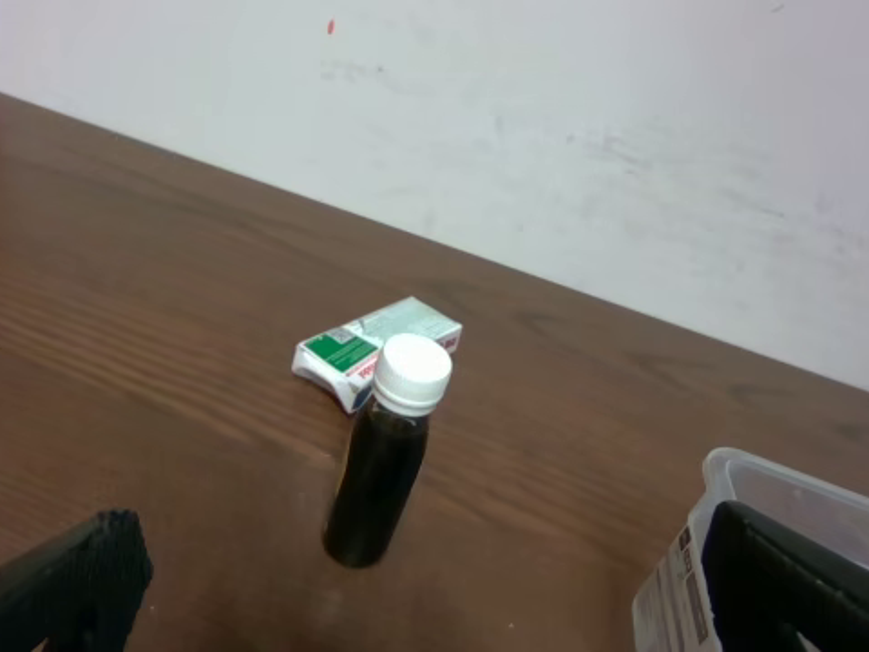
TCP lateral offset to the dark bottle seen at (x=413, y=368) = 0.1 cm to the right
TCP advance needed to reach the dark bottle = 12.9 cm
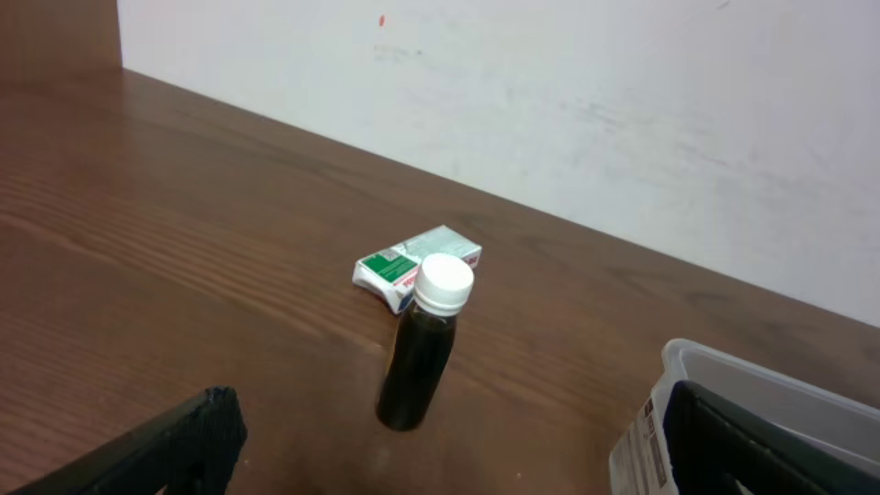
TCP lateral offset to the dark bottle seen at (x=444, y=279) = 0.1 cm to the right
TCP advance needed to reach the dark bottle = 13.0 cm
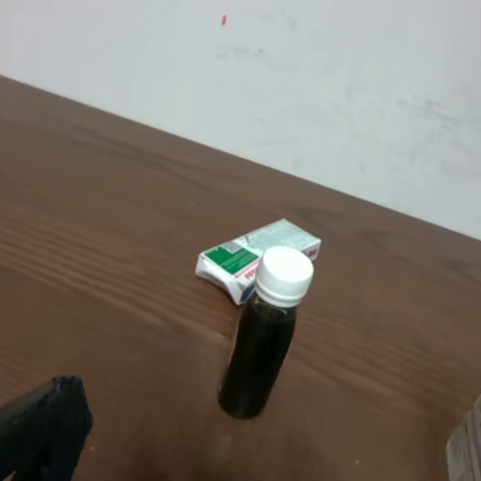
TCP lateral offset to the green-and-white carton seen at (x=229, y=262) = 4.5 cm to the left
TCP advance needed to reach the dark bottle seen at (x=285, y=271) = 12.9 cm
